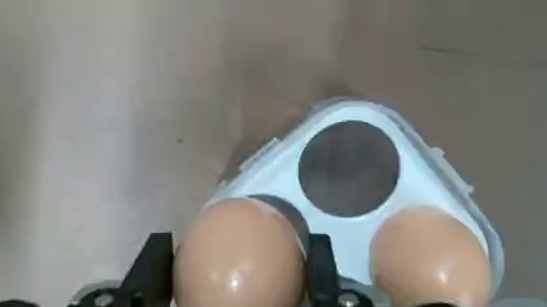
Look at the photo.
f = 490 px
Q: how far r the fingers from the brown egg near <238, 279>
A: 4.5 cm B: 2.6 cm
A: B
